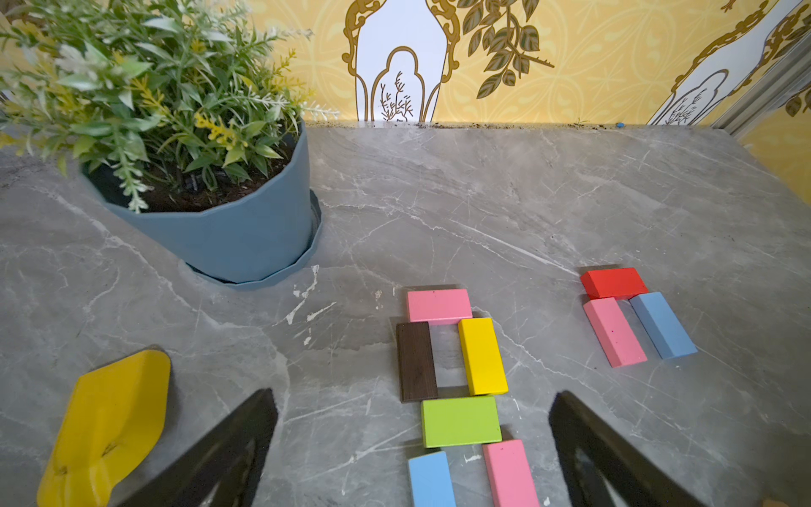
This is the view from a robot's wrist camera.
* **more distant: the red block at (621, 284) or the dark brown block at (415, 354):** The red block.
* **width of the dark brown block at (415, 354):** 29 mm.
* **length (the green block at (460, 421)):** 59 mm.
